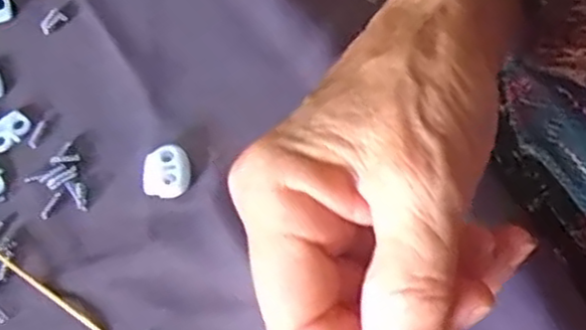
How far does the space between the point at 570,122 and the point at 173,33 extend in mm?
178

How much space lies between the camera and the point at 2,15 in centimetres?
33.4

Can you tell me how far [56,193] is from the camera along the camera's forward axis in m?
0.294

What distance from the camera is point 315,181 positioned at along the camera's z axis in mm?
185

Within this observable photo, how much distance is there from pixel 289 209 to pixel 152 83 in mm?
151

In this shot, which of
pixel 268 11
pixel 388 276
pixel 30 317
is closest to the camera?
pixel 388 276

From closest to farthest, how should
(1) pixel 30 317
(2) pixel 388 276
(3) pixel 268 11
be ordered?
1. (2) pixel 388 276
2. (1) pixel 30 317
3. (3) pixel 268 11

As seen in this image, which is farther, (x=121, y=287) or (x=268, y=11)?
(x=268, y=11)

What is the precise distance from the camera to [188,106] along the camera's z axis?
30.7cm

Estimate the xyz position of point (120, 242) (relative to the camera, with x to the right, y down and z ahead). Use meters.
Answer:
(-0.067, 0.030, 0.283)

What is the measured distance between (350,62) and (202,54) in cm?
13.6

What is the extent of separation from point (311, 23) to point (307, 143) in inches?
5.85

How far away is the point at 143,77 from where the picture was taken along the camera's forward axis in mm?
315

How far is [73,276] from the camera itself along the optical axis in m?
0.279

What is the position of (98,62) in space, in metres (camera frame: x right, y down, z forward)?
(-0.085, -0.045, 0.320)

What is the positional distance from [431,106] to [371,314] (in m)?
0.055

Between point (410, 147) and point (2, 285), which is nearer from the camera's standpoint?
point (410, 147)

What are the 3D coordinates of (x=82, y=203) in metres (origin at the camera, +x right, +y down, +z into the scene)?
(-0.084, 0.016, 0.293)

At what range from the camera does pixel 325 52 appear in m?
0.315

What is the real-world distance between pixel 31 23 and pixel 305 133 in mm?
195

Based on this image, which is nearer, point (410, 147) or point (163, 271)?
point (410, 147)

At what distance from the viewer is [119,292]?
0.274m

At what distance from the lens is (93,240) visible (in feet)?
0.935
